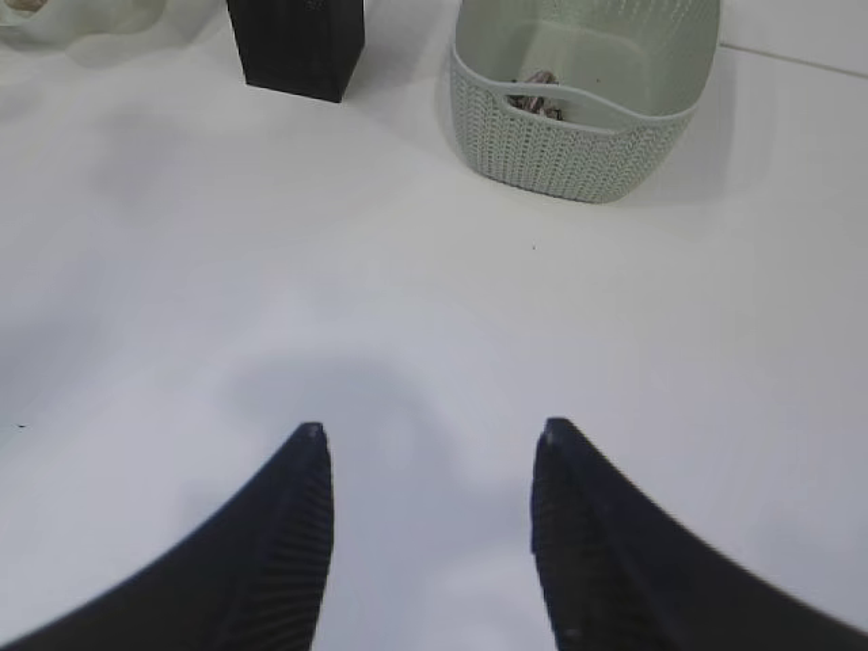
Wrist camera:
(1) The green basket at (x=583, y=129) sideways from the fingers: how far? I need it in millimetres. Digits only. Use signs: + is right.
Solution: 91
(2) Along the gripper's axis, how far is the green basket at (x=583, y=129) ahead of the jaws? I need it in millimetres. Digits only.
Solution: 275
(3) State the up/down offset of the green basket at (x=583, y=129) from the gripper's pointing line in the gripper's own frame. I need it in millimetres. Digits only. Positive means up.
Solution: 5
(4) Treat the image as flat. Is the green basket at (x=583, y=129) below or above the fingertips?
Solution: above
